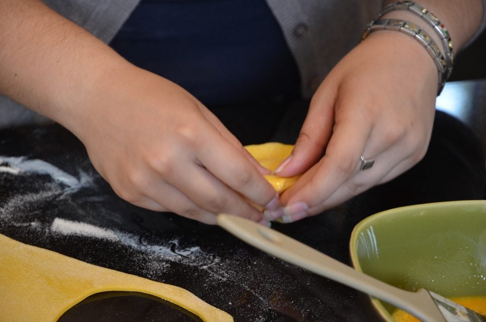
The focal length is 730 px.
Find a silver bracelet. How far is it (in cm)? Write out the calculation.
Location: (417, 36)
Edges: (376, 20), (445, 65)
Size in the image = sqrt((445 - 376)^2 + (65 - 20)^2) = 82 px
Actual size ≈ 6.0 cm
Distance from the camera = focal length * actual size / size in the image = 730 * 6.0 / 82 = 53.4 cm
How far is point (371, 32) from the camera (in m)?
0.541
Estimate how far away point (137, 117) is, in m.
0.446
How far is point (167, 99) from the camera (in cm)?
44.5
